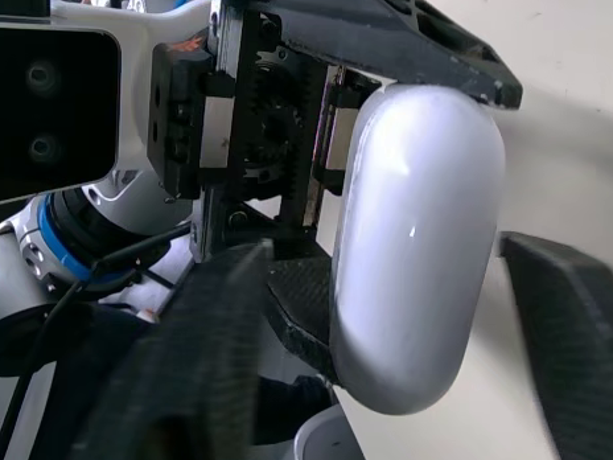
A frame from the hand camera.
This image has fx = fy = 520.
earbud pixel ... not in the image
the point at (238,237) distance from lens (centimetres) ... 14.7
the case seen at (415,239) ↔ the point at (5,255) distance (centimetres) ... 28.0
